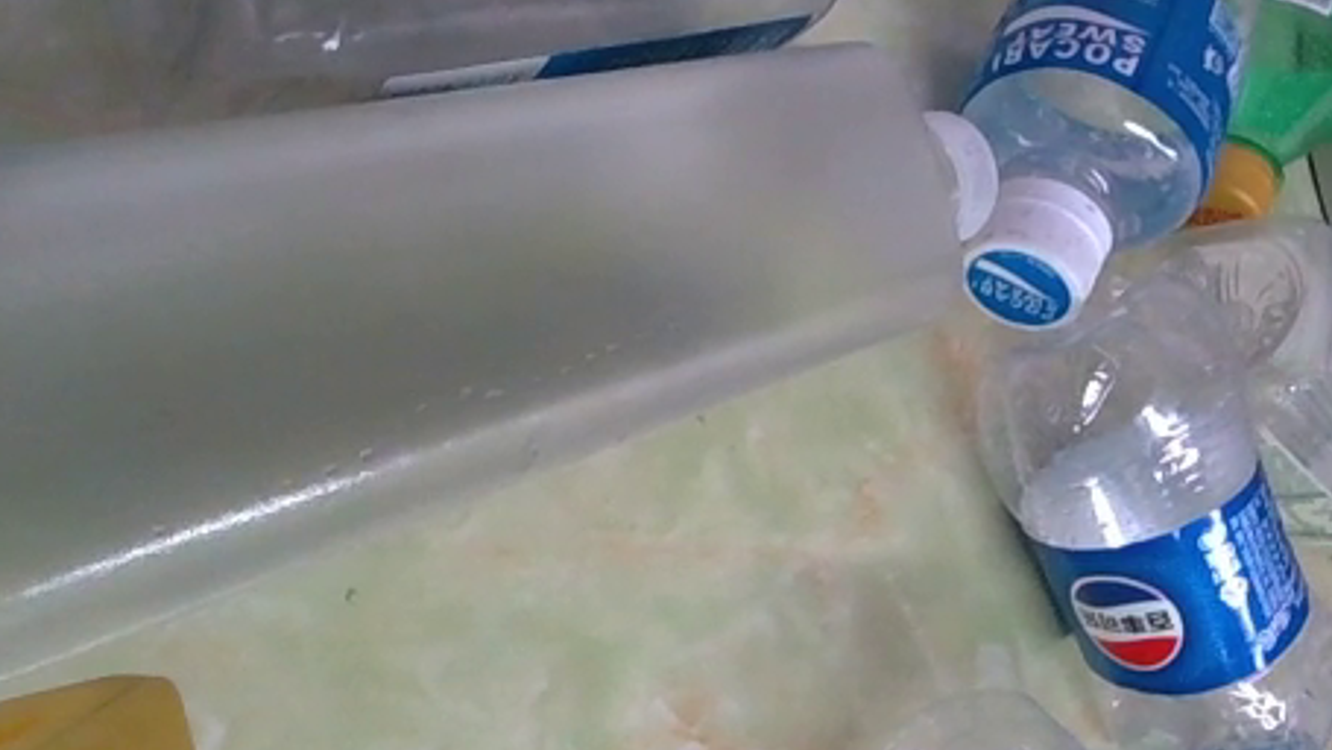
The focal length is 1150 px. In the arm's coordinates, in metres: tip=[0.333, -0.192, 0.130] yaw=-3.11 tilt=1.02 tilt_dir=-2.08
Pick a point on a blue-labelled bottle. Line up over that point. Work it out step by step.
Blue-labelled bottle: pixel (1172, 587)
Where the gripper would land: (300, 663)
Offset right in the picture ≈ 0.173 m
Offset up in the picture ≈ 0.019 m
Picture right, in the arm's axes = (cos(yaw), sin(yaw)) = (cos(-3.11), sin(-3.11)) = (-1.000, -0.032)
Picture up, in the arm's axes = (-sin(yaw), cos(yaw)) = (0.032, -1.000)
Move = offset right × picture right + offset up × picture up = 0.173 × (-1.000, -0.032) + 0.019 × (0.032, -1.000) = (-0.172, -0.025) m
Target = tip + move = (0.333, -0.192) + (-0.172, -0.025) = (0.161, -0.217) m
Distance to move = √((-0.172)² + (-0.025)²) = 0.174 m
Already lined up (within 0.02 m)? 0.174 ≥ 0.02, so no
